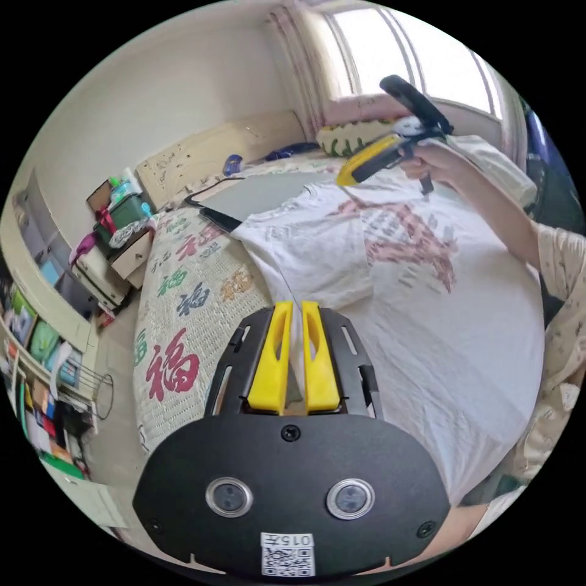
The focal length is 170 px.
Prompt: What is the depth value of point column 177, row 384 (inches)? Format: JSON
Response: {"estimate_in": 10.6}

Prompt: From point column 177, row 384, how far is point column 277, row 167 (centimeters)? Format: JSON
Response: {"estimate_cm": 192.5}

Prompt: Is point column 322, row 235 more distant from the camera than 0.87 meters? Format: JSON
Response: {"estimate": false}

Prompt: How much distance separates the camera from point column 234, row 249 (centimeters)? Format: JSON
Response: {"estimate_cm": 51.2}

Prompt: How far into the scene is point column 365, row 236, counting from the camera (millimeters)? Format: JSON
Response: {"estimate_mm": 388}

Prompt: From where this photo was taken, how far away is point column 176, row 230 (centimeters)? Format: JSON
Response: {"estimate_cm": 99.0}

